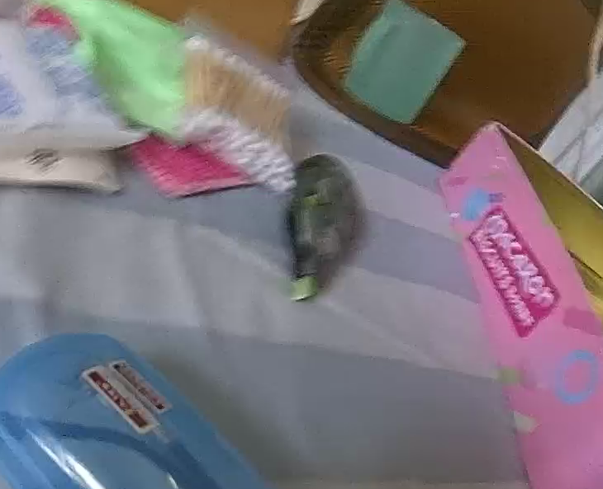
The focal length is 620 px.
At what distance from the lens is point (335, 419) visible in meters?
0.237

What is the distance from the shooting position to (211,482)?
139 mm

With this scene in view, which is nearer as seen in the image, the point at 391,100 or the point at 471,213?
the point at 471,213

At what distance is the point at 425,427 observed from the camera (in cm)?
26.7

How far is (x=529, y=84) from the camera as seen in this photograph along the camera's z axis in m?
0.686

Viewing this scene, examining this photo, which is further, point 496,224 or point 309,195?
point 496,224

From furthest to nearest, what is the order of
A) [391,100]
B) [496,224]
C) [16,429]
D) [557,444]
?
[391,100], [496,224], [557,444], [16,429]

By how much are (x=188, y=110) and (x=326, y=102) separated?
0.242 meters

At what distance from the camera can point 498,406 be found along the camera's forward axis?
1.039 ft

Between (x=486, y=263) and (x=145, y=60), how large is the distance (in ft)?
0.798

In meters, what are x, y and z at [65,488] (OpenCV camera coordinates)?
(-0.053, 0.055, 0.124)

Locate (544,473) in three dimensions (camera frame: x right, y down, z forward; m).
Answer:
(0.129, 0.109, 0.283)

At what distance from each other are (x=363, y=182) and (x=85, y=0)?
0.702ft

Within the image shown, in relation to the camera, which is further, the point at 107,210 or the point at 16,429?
the point at 107,210

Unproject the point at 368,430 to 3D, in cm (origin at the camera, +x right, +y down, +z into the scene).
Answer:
(2.9, 7.5, 24.4)

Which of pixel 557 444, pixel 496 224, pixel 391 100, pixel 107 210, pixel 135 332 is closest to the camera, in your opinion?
pixel 135 332

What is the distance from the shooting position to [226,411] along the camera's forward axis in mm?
208

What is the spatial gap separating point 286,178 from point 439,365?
0.124 meters

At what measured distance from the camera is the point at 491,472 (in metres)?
0.274

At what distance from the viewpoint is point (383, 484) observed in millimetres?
228

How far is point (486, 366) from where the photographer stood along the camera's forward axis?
33.7 cm

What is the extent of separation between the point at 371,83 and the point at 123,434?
46.9cm

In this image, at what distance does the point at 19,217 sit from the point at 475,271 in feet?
0.952
